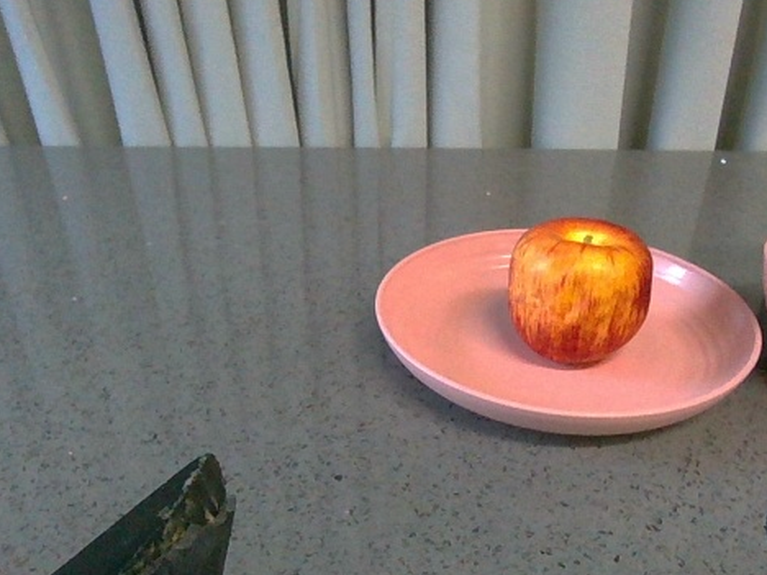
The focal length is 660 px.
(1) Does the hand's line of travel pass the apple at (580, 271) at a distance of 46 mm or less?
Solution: No
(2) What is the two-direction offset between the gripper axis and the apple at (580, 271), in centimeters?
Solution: 5.9 cm right, 5.5 cm down
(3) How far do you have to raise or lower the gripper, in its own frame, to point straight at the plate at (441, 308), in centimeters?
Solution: 10.8 cm down
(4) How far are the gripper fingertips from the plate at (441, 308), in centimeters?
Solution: 27.2 cm
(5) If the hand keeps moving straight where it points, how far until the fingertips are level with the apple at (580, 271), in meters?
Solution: 0.187 m
